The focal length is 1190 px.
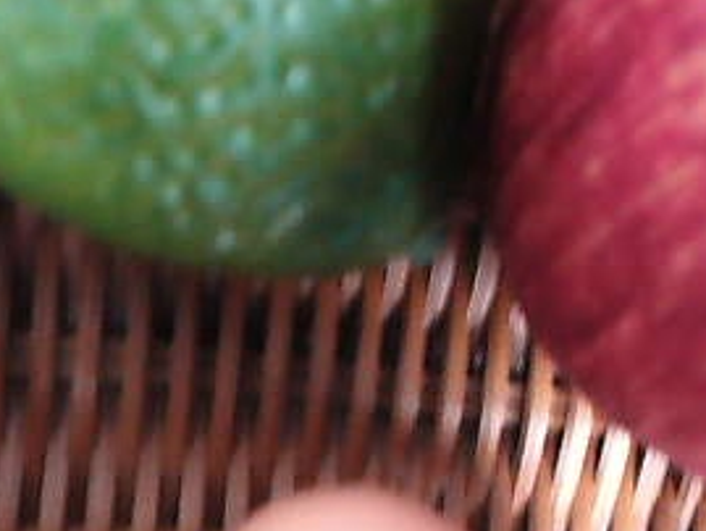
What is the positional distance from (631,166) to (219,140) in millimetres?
31

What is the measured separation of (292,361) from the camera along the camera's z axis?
0.14 m

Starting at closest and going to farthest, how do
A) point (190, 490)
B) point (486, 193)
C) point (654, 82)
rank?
1. point (654, 82)
2. point (486, 193)
3. point (190, 490)

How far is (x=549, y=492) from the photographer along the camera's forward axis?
141 millimetres

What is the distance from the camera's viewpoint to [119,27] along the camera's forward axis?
8.8 centimetres

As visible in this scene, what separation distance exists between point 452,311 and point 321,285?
16 mm

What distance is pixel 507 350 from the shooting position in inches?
5.51

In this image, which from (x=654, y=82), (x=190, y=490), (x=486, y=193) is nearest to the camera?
(x=654, y=82)

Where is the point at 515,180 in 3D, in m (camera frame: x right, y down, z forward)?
(0.014, -0.007, 0.100)

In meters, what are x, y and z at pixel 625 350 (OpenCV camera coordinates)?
(0.022, 0.007, 0.094)

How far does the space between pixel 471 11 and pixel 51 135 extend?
35 mm

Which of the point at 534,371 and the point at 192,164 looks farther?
the point at 534,371

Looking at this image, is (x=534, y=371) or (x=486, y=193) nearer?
(x=486, y=193)

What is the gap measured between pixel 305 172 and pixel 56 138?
0.02 metres

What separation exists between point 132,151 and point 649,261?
0.04 m

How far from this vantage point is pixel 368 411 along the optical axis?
0.453 ft

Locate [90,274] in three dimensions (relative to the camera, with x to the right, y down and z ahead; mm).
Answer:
(-29, 1, 135)

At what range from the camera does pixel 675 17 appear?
0.260 feet

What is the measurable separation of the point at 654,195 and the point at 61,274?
7.5 cm

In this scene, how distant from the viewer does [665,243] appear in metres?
0.08

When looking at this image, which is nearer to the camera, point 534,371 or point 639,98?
point 639,98

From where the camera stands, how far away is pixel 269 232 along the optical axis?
0.335 ft

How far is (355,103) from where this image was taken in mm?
96
